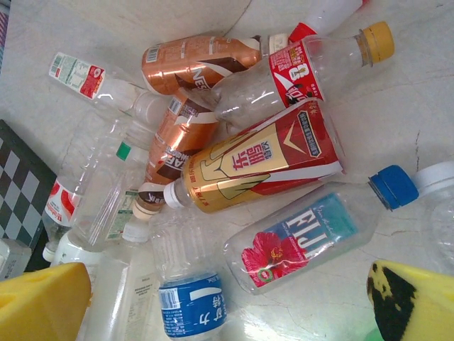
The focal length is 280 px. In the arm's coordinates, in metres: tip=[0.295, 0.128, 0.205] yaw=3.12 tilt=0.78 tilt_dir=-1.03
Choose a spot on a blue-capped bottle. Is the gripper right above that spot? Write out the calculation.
Blue-capped bottle: pixel (305, 238)
Spot straight below the gripper: (311, 244)
Gap right in the image ≈ -0.005 m
Gap up in the image ≈ 0.005 m
Image right, in the arm's axes = (cos(yaw), sin(yaw)) = (cos(3.12), sin(3.12)) = (-1.000, 0.022)
Image up, in the arm's axes = (-sin(yaw), cos(yaw)) = (-0.022, -1.000)
Move = gap right × image right + gap up × image up = -0.005 × (-1.000, 0.022) + 0.005 × (-0.022, -1.000) = (0.005, -0.005) m
Target = tip + move = (0.295, 0.128) + (0.005, -0.005) = (0.300, 0.123) m
Length of the move = √(0.005² + (-0.005)²) = 0.007 m
Lined up (within 0.02 m)? 0.007 < 0.02, so yes
